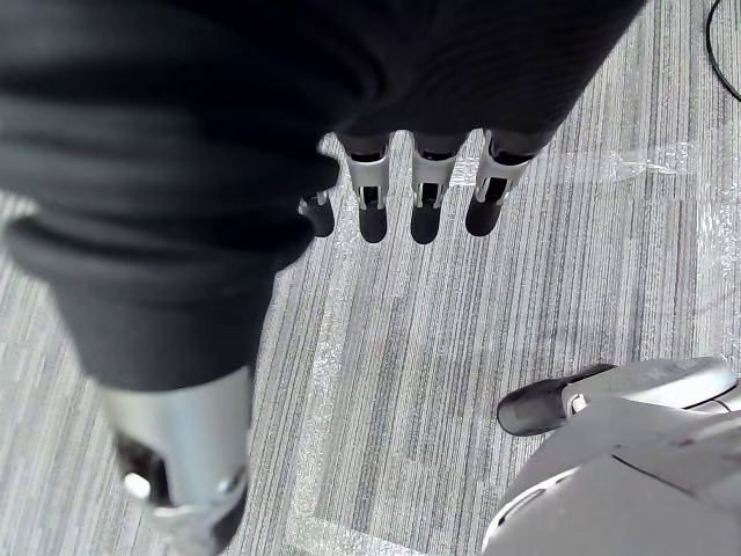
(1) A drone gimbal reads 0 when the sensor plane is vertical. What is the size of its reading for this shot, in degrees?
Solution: About 69°.
